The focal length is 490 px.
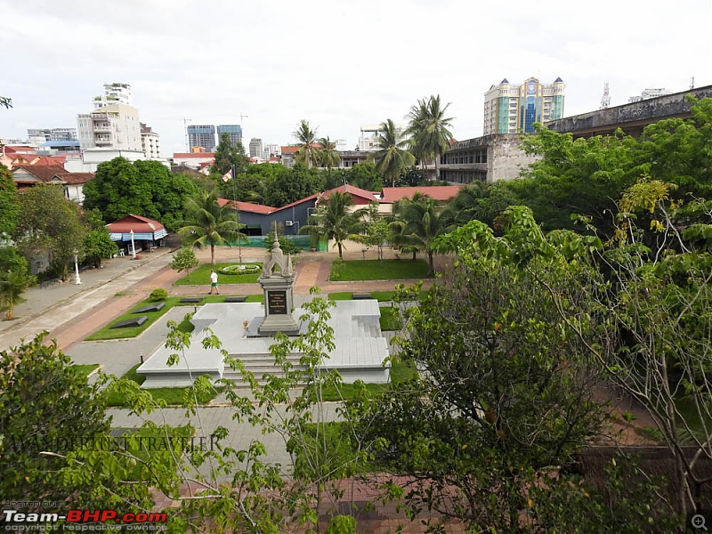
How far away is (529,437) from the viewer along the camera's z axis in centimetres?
633

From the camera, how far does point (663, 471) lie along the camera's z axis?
696cm

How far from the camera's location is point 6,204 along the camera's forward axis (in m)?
20.5

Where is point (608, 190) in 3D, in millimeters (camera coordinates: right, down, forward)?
(7663, -2338, 14922)

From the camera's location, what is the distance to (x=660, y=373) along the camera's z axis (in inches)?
220

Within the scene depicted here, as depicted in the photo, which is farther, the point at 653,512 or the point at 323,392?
the point at 323,392

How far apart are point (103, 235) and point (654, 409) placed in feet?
97.4

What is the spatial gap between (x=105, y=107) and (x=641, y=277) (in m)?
87.6

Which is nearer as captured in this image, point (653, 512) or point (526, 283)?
point (653, 512)

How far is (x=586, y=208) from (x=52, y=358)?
50.6ft

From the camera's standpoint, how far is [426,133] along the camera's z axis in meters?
45.8

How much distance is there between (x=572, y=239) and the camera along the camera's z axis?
5.95 metres

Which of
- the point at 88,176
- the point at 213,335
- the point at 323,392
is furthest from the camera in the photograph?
the point at 88,176

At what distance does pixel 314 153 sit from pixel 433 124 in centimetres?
1630

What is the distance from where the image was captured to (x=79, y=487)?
17.0ft

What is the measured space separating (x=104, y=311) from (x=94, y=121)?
6425 centimetres

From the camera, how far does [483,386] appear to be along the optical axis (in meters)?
6.79

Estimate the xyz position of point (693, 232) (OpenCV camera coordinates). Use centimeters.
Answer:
(383, -39, 557)

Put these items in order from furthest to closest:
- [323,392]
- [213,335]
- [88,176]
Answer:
1. [88,176]
2. [323,392]
3. [213,335]

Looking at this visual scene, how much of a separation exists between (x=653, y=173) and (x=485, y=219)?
37.4 ft

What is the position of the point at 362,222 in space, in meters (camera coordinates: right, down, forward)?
(0.38, -2.57, 28.11)

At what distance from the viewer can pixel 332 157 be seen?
191 feet

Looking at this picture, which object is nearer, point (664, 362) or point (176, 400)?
point (664, 362)
